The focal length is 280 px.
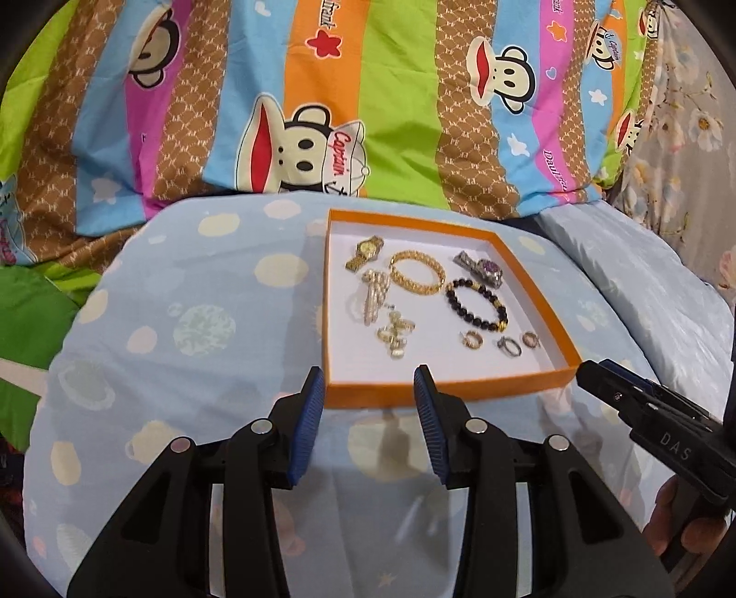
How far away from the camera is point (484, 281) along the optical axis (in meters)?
0.29

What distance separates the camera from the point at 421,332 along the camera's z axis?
0.741ft

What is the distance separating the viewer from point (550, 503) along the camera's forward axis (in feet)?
0.15

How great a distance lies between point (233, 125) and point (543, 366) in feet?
1.72

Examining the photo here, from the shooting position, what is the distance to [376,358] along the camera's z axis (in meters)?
0.20

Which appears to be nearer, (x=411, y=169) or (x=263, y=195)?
(x=263, y=195)

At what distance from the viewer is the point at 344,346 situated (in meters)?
0.20

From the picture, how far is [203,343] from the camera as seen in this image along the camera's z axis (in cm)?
18.1

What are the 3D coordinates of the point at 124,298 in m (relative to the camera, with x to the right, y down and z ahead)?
(-0.224, 0.000, 0.190)

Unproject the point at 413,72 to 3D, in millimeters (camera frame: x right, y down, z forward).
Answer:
(84, -419, 397)

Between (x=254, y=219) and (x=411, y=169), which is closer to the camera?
(x=254, y=219)

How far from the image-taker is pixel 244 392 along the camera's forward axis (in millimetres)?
162

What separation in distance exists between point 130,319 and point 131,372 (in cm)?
5.5

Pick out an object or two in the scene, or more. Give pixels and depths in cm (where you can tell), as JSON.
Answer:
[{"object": "silver watch", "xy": [483, 268], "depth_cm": 28.5}, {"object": "striped cartoon-monkey quilt", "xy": [321, 116], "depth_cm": 38.9}, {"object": "orange-rimmed white tray", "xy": [440, 392]}, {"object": "blue spotted cushion", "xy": [192, 323], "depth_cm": 19.1}, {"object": "gold bangle", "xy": [416, 270]}, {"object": "gold watch", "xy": [366, 254], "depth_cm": 28.0}]

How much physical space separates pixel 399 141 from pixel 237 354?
1.398ft

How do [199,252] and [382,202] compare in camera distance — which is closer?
[199,252]

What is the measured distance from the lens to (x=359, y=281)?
258mm

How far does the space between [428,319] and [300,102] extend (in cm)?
38.3
